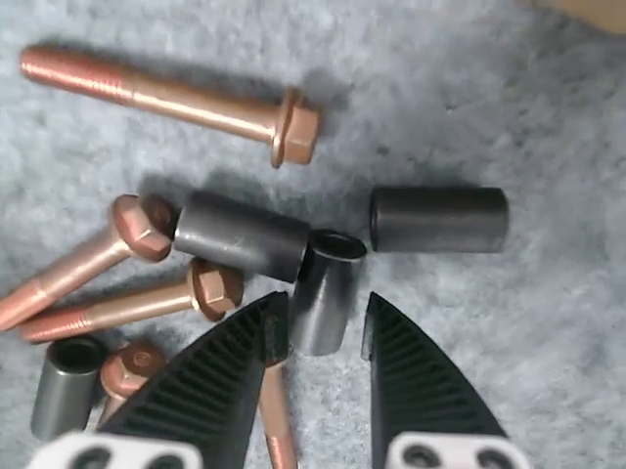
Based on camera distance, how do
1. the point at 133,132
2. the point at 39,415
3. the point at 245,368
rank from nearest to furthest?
the point at 245,368
the point at 133,132
the point at 39,415

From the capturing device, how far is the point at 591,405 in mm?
160

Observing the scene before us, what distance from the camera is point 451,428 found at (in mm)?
81

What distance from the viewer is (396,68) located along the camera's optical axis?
0.115 m

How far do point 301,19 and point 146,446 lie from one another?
100 millimetres

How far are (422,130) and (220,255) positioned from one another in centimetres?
6.5

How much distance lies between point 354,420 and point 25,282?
0.119 meters

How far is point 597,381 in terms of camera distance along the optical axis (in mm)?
155

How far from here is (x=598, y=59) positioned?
0.114 meters

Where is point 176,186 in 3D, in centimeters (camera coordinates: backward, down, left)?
(-12.8, -1.4, 4.2)

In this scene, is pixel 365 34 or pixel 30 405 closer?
pixel 365 34

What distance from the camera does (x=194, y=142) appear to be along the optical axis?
12.3 centimetres

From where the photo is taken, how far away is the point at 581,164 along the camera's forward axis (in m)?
0.125

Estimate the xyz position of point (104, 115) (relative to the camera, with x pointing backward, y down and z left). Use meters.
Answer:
(-0.120, -0.032, 0.059)

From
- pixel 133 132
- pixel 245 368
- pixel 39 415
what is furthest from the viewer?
pixel 39 415

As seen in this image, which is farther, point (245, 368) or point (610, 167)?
point (610, 167)

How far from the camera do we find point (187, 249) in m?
0.118

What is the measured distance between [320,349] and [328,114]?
68 mm

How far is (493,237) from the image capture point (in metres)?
0.116

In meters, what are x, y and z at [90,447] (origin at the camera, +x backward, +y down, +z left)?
(-0.071, 0.035, 0.038)

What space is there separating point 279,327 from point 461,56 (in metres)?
0.087

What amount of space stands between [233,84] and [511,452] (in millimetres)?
103

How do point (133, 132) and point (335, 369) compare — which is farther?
point (335, 369)
